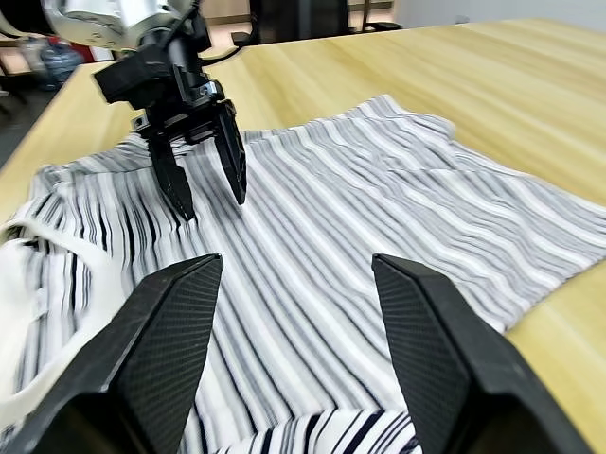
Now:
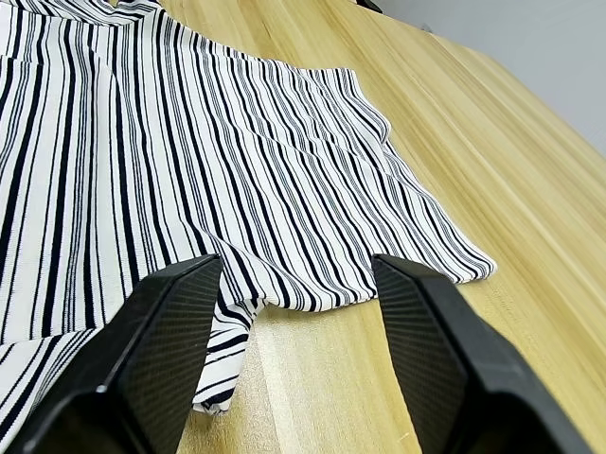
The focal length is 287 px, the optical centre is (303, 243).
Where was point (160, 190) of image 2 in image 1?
hidden
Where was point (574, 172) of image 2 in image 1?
out of view
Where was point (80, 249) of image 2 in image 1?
hidden
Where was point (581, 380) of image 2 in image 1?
out of view
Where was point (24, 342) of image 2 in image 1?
hidden
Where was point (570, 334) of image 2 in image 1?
out of view
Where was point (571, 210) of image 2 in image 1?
out of view
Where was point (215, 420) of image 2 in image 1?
out of view
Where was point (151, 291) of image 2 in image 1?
on the gripper
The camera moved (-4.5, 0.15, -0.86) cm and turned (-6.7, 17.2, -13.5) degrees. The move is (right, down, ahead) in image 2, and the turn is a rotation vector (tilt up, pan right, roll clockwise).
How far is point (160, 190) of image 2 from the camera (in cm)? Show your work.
In image 1: hidden, so can't triangulate
Estimated depth ≈ 18.3 cm
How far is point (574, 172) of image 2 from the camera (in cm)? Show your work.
In image 1: out of view, so can't triangulate
Estimated depth ≈ 52.0 cm
